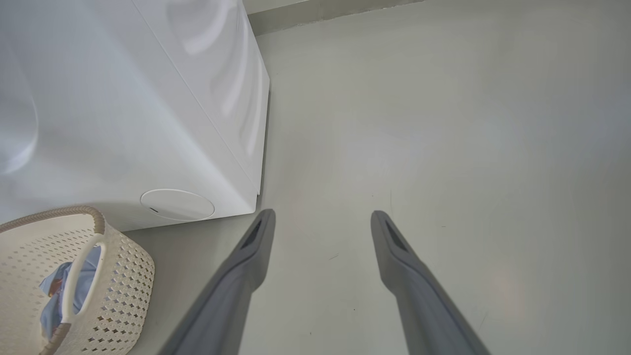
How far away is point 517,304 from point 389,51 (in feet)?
1.987

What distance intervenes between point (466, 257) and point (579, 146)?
288 mm

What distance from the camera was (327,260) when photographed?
0.363 m

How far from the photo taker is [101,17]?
167 millimetres

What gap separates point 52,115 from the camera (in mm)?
225

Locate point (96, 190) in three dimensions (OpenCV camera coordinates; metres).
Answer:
(-0.309, 0.018, 0.334)

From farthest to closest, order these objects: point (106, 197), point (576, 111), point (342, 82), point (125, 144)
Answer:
1. point (342, 82)
2. point (576, 111)
3. point (106, 197)
4. point (125, 144)

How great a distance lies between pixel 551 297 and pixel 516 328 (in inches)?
2.40

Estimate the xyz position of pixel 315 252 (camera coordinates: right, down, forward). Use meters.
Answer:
(0.002, 0.116, 0.373)

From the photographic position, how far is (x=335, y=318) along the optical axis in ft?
1.040

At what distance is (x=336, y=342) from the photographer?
0.301 m

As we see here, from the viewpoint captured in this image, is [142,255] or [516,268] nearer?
[516,268]

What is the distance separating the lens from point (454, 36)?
0.622 m

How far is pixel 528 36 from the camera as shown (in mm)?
566

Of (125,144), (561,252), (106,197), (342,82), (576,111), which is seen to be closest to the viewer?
(125,144)

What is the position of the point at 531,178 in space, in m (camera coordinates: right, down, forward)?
(0.337, 0.003, 0.367)

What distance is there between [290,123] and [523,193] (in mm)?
447

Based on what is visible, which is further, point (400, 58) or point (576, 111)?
point (400, 58)

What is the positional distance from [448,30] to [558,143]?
42.8 centimetres

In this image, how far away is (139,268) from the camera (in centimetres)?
36.6

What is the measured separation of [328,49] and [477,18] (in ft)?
1.378

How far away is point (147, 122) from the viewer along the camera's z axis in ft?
0.797

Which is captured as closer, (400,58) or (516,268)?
(516,268)
